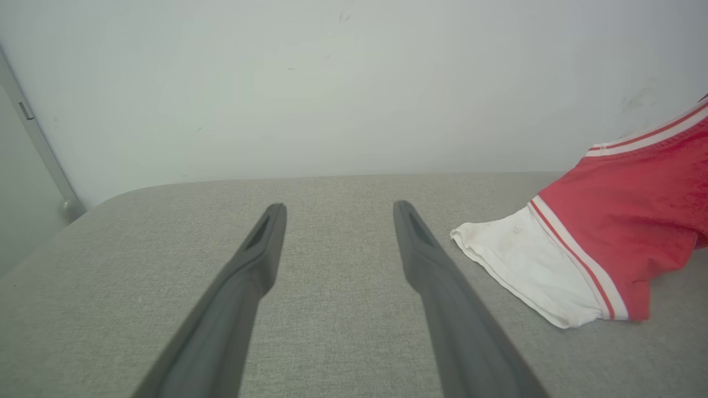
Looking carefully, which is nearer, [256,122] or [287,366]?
[287,366]

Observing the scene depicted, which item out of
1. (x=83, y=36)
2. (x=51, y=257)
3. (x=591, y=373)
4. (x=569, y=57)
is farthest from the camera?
(x=569, y=57)

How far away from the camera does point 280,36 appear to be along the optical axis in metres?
0.512

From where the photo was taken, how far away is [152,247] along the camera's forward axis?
0.298m

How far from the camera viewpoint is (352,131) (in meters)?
0.611

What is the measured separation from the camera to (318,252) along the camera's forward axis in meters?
0.287

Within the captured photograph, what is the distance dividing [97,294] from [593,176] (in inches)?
20.05

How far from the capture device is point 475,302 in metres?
0.064

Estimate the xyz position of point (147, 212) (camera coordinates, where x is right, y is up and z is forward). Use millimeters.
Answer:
(-283, -30, 368)

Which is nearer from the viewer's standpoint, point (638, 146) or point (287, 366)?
point (287, 366)

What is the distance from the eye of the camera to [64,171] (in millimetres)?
597

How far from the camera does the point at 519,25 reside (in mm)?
537

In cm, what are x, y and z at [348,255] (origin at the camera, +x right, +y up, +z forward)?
(-0.5, -6.7, 28.4)

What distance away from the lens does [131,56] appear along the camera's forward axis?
1.645 feet

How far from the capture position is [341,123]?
600mm

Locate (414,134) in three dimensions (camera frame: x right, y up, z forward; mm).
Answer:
(142, 132, 627)

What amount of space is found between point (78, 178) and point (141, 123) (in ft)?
0.762

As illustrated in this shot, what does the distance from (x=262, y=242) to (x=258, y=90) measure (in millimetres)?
546

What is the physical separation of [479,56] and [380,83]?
214 mm

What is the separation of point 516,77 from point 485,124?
0.114 metres

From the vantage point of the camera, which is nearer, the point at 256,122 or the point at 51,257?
the point at 51,257

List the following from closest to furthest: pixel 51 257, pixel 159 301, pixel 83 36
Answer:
pixel 159 301
pixel 51 257
pixel 83 36

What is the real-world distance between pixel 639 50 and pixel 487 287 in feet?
2.468
